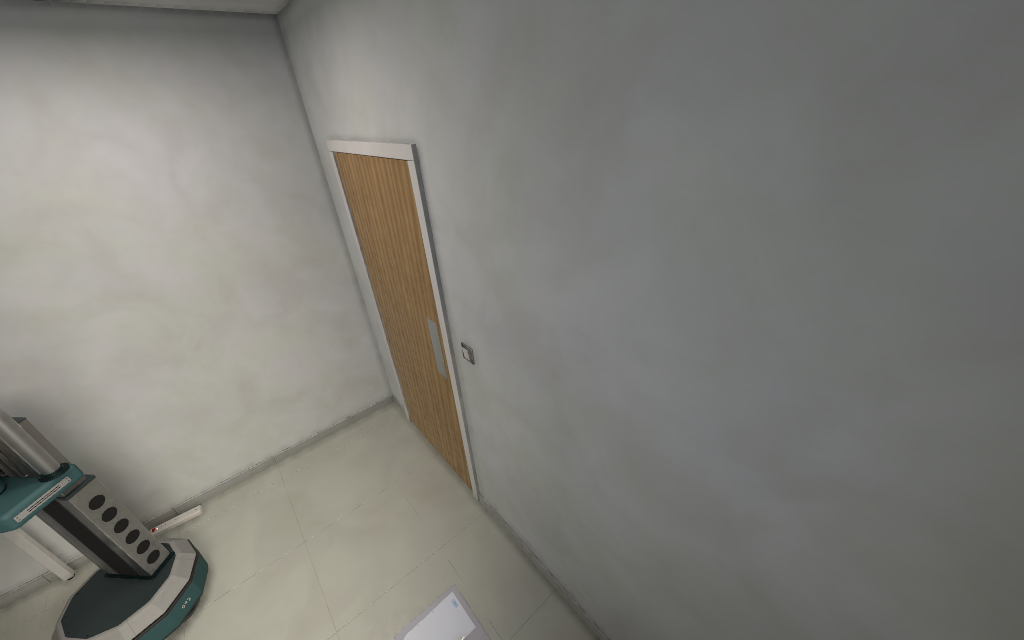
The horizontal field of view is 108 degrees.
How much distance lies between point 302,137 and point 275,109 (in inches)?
6.97

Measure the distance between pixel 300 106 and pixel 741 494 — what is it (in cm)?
272.6

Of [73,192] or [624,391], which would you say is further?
[73,192]

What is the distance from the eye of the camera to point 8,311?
67.56 inches

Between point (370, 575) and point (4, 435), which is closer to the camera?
point (4, 435)

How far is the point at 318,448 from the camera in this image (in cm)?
289.3

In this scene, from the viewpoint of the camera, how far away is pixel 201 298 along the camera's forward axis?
2.163m

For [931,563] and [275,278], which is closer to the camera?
[931,563]

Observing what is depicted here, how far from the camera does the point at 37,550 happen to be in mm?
2023

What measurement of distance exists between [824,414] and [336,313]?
2.760m

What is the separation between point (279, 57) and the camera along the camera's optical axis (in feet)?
6.620

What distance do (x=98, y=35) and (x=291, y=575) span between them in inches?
109.44

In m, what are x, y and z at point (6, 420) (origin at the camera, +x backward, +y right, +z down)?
(-1.354, -1.844, 0.367)

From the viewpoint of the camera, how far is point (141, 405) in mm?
2156

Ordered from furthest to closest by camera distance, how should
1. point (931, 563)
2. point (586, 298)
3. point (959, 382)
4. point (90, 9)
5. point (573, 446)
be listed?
point (90, 9) → point (573, 446) → point (586, 298) → point (931, 563) → point (959, 382)

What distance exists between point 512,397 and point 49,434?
2481mm

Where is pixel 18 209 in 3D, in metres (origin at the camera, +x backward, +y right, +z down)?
(-1.635, -2.174, -0.487)

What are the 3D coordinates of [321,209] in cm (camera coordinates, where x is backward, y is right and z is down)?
(-240.7, -123.6, -71.7)

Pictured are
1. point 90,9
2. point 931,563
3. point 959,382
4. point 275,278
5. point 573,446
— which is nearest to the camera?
point 959,382

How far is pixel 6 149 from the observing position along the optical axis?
156.1cm

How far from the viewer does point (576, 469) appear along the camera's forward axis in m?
1.355

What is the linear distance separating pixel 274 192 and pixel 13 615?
2.712 metres

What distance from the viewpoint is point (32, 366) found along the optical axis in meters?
1.825
